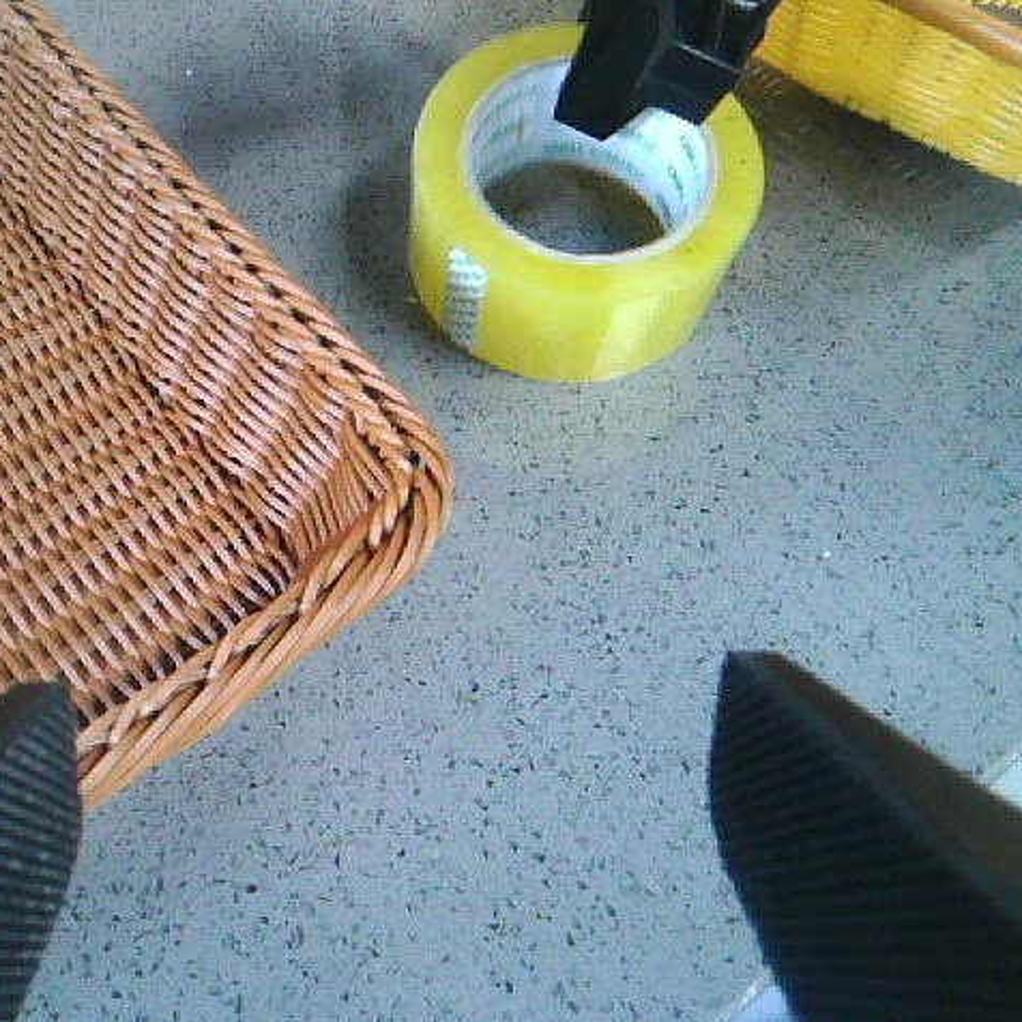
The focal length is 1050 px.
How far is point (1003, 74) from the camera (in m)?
0.357
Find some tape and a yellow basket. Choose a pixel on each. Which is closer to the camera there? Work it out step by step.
Tape: at (537, 310), depth ~ 32.7 cm
Yellow basket: at (995, 82), depth ~ 36.1 cm
Comparison: 32.7 < 36.1
Closer to the camera: tape
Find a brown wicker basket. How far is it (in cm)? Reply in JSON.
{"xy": [61, 439], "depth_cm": 33.0}
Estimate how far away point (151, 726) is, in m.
0.222
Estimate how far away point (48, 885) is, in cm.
9.7
